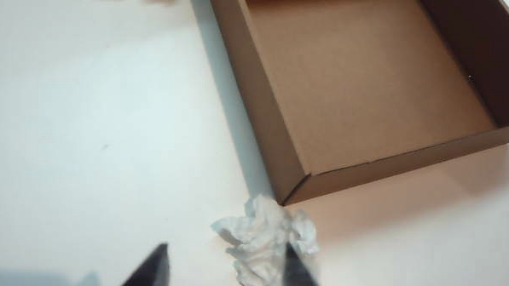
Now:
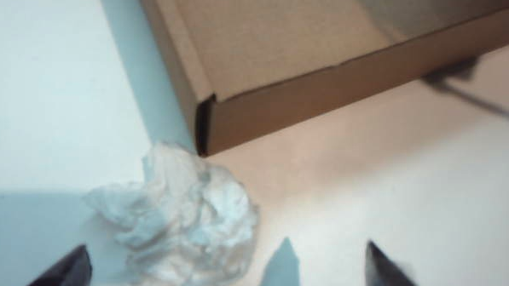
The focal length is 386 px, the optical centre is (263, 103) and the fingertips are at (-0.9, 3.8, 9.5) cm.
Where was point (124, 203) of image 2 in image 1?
[241, 228]
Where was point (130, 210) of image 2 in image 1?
[245, 232]
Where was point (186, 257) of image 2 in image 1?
[274, 264]
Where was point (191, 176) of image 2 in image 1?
[279, 216]
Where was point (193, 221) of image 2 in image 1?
[284, 240]
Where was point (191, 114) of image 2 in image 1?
[287, 179]
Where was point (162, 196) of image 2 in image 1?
[263, 225]
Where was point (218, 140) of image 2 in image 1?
[296, 196]
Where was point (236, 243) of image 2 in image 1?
[312, 252]
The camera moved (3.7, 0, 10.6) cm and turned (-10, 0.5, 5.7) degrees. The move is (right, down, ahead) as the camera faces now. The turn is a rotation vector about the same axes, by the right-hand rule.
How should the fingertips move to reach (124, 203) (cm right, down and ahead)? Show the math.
Match in image 1: (241, 228)
Lens distortion: small
Corrected for the turn = (241, 228) rotated by (10, -0.5, -5.7) degrees = (247, 159)
Shift in x = 247 - 124 = 123 px
Pixels from centre = 247 - 263 = -16 px
Depth = (focal length * move right - pixels from centre * move ahead) / shift = (386 * 3.7 - (-16) * 10.6) / 123 = (1428.2 - (-169.6)) / 123 = 1597.8 / 123 = 13.0 cm
Right of the camera = (x - centre x) * depth / focal length = (124 - 263) * 13.0 / 386 = -4.7 cm
Down from the camera = (y - centre y) * depth / focal length = (203 - 103) * 13.0 / 386 = 3.4 cm
Offset = (right, down, depth) - fingertips = (-4.7, 3.4, 13.0) - (-0.9, 3.8, 9.5) = (-3.8, -0.4, 3.5) cm
Between the fingers? no
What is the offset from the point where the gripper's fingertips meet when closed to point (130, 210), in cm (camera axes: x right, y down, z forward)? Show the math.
Match in image 1: (245, 232)
Lens distortion: small
Corrected for the turn = (245, 232) rotated by (10, -0.5, -5.7) degrees = (252, 162)
Shift in x = 252 - 130 = 122 px
Pixels from centre = 252 - 263 = -11 px
Depth = (focal length * move right - pixels from centre * move ahead) / shift = (386 * 3.7 - (-11) * 10.6) / 122 = (1428.2 - (-116.6)) / 122 = 1544.8 / 122 = 12.7 cm
Right of the camera = (x - centre x) * depth / focal length = (130 - 263) * 12.7 / 386 = -4.4 cm
Down from the camera = (y - centre y) * depth / focal length = (210 - 103) * 12.7 / 386 = 3.5 cm
Offset = (right, down, depth) - fingertips = (-4.4, 3.5, 12.7) - (-0.9, 3.8, 9.5) = (-3.5, -0.3, 3.2) cm
Between the fingers? no
